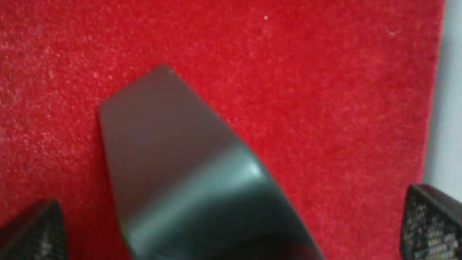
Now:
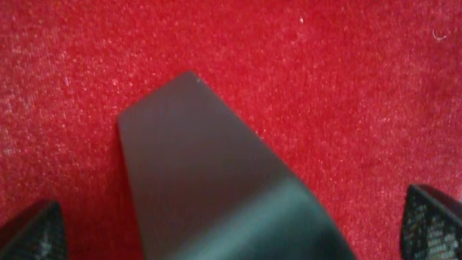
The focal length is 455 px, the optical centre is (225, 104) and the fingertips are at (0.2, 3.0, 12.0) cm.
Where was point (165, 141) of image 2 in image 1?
[142, 123]
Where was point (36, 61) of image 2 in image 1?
[22, 56]
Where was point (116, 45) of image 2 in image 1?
[96, 41]
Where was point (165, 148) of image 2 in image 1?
[142, 128]
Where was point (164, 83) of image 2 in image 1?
[141, 76]
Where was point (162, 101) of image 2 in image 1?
[139, 91]
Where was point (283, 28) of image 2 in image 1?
[249, 24]
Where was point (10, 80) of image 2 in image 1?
out of view
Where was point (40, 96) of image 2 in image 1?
[26, 88]
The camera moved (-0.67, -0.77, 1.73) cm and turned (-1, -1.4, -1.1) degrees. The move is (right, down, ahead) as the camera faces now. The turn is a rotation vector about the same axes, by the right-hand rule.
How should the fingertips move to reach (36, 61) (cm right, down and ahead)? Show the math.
Match in image 1: (22, 56)
Lens distortion: small
Without the rotation = (22, 56) rotated by (1, 1.4, 1.1) degrees = (36, 45)
Disparity in y = 45 − 61 = -16 px
Pixels from centre = 45 − 104 = -59 px
Depth = (focal length × move down − pixels from centre × move ahead) / disparity = (455 × (-0.77) − (-59) × 1.73) / (-16) = (-350.35 − (-102.07)) / (-16) = -248.28 / (-16) = 15.5 cm
Right of the camera = (x − centre x) × depth / focal length = (36 − 225) × 15.5 / 455 = -6.4 cm
Down from the camera = (y − centre y) × depth / focal length = (61 − 104) × 15.5 / 455 = -1.5 cm
Offset = (right, down, depth) − fingertips = (-6.4, -1.5, 15.5) − (0.2, 3.0, 12.0) = (-6.6, -4.5, 3.5) cm
Would the fingertips close on that exact spot? no
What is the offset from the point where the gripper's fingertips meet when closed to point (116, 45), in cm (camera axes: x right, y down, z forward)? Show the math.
Match in image 1: (96, 41)
Lens distortion: small
Without the rotation = (96, 41) rotated by (1, 1.4, 1.1) degrees = (109, 31)
Disparity in y = 31 − 45 = -14 px
Pixels from centre = 31 − 104 = -73 px
Depth = (focal length × move down − pixels from centre × move ahead) / disparity = (455 × (-0.77) − (-73) × 1.73) / (-14) = (-350.35 − (-126.29)) / (-14) = -224.06 / (-14) = 16.0 cm
Right of the camera = (x − centre x) × depth / focal length = (116 − 225) × 16.0 / 455 = -3.8 cm
Down from the camera = (y − centre y) × depth / focal length = (45 − 104) × 16.0 / 455 = -2.1 cm
Offset = (right, down, depth) − fingertips = (-3.8, -2.1, 16.0) − (0.2, 3.0, 12.0) = (-4.0, -5.1, 4.0) cm
Would the fingertips close on that exact spot? no
